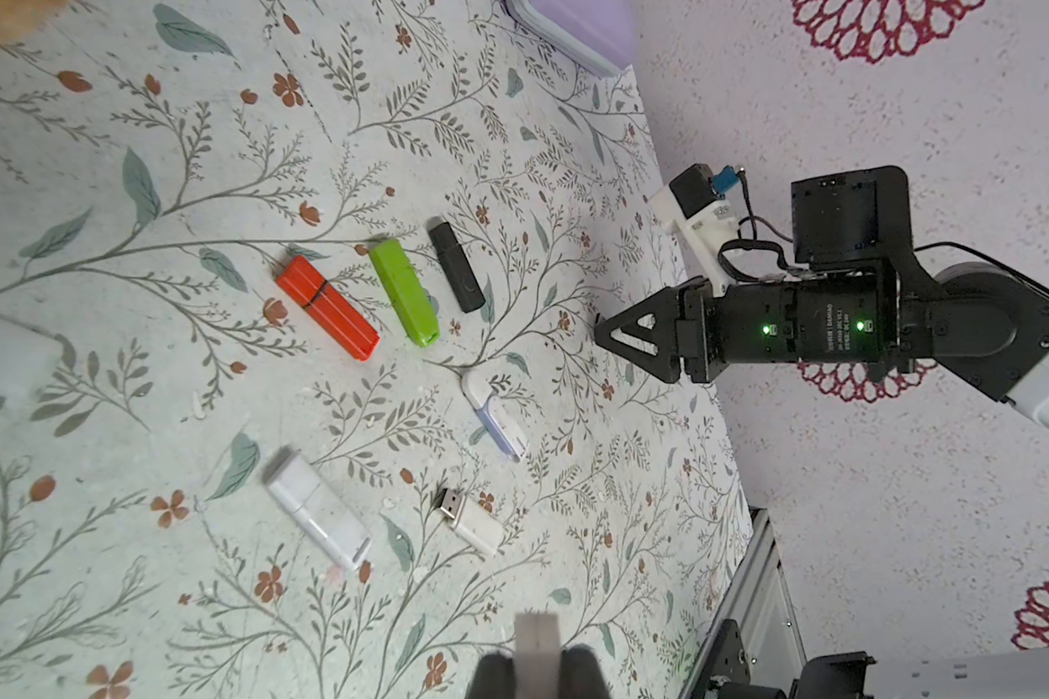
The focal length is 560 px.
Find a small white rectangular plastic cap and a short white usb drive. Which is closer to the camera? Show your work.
Small white rectangular plastic cap: pixel (300, 493), depth ≈ 24.2 cm
Short white usb drive: pixel (468, 517), depth ≈ 31.5 cm
Depths: 24.2 < 31.5
Closer: small white rectangular plastic cap
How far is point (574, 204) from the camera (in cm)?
48.3
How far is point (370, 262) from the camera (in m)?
0.300
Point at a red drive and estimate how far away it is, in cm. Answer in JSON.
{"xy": [300, 278], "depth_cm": 26.0}
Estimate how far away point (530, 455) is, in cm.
37.7
